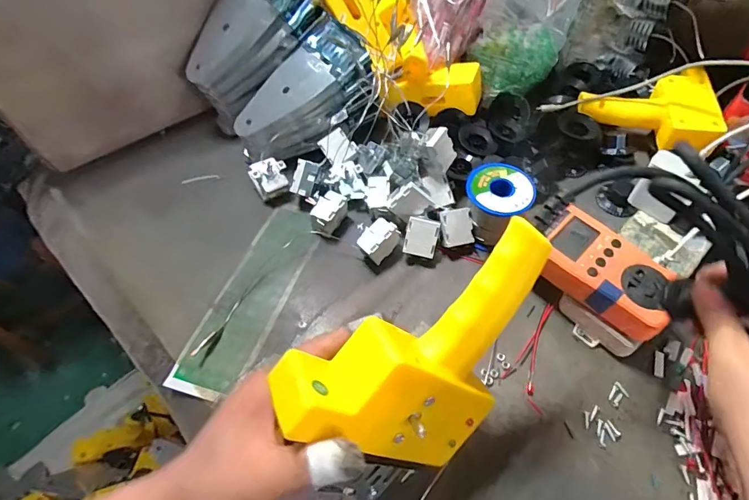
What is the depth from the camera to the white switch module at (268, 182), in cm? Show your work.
Edges: (263, 159), (277, 197)
Actual size across the view ≈ 4.2 cm
Size in the image = √((277 − 263)² + (197 − 159)²) = 40 px
Focal length ≈ 420 px
Depth = focal length × actual size ÷ size in the image = 420 × 4.2 ÷ 40 = 44.1 cm
